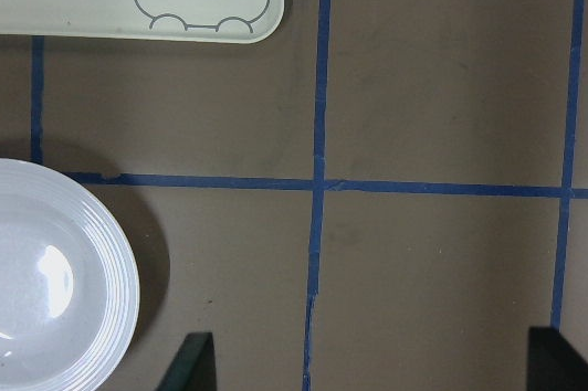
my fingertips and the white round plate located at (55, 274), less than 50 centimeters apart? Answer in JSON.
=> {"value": true}
